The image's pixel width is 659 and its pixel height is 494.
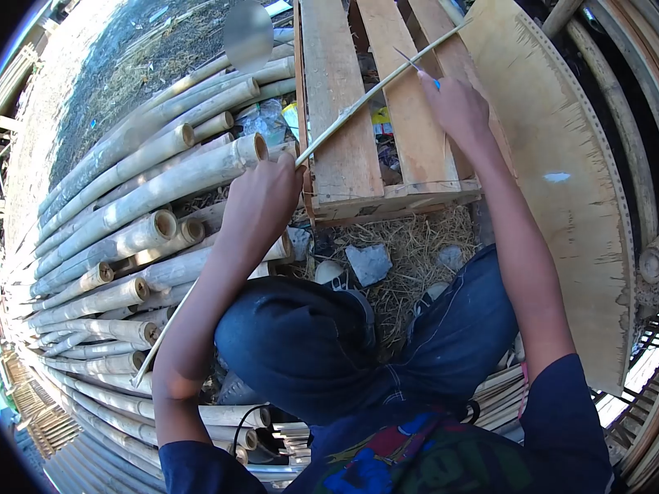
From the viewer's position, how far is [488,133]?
263 millimetres

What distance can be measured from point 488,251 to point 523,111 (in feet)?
1.592

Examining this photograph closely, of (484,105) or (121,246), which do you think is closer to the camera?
(484,105)

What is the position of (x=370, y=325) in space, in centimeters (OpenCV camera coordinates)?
(9.1, 17.9, 55.1)

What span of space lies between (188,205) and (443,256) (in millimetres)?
884

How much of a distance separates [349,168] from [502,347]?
1.312 ft

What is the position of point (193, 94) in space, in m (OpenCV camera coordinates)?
(-0.480, -0.514, 0.660)

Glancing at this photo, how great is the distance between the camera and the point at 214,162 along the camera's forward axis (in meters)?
0.472

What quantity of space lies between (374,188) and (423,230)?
0.372 meters

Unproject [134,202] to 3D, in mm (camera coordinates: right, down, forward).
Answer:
(-527, -115, 520)

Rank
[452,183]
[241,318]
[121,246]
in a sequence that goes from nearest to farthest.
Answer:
[241,318]
[452,183]
[121,246]

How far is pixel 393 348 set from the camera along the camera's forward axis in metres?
0.710

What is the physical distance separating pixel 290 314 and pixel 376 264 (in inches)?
16.88

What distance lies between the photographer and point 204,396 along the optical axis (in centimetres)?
76.1

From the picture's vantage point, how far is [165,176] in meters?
0.497

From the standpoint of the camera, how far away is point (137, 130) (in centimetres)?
69.0

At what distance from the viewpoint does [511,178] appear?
0.846 feet

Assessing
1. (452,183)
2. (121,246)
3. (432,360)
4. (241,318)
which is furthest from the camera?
(121,246)

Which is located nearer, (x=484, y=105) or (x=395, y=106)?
(x=484, y=105)

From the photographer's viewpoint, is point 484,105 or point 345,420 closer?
point 484,105

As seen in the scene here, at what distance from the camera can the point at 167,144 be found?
0.648 meters

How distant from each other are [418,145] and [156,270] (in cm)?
68.0

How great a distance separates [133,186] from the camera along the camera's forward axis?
0.762 metres
